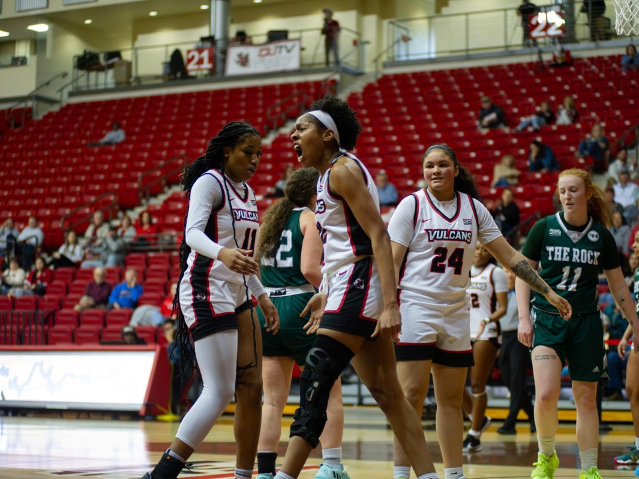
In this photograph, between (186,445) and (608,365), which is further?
(608,365)

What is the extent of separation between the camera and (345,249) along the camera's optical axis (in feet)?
14.4

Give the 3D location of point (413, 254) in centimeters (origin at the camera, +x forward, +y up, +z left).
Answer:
(514, -9, -53)

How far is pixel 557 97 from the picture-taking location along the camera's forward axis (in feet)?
65.6

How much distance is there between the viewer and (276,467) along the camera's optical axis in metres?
6.32

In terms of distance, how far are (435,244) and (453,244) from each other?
0.10 metres

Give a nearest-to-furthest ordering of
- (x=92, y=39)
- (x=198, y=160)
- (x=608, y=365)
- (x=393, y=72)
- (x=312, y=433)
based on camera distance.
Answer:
1. (x=312, y=433)
2. (x=198, y=160)
3. (x=608, y=365)
4. (x=393, y=72)
5. (x=92, y=39)

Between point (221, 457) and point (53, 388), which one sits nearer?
point (221, 457)

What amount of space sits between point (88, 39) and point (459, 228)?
92.9ft

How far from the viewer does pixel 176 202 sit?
66.7 feet

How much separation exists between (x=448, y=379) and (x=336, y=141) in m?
1.56

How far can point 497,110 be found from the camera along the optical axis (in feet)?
63.4

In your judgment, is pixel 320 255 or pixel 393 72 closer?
pixel 320 255

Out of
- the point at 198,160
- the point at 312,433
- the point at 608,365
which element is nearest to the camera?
the point at 312,433

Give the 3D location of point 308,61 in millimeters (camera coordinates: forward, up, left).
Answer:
(27486, 5421, 328)

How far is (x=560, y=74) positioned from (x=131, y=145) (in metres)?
11.2

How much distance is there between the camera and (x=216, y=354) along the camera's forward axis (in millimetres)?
4632

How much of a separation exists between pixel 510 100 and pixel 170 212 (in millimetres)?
7996

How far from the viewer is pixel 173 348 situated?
514cm

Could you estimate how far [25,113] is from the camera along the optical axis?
1128 inches

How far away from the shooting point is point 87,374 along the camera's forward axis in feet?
40.6

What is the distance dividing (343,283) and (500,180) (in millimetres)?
12456

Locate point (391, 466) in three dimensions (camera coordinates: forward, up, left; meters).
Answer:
(6.77, -1.70, -0.54)
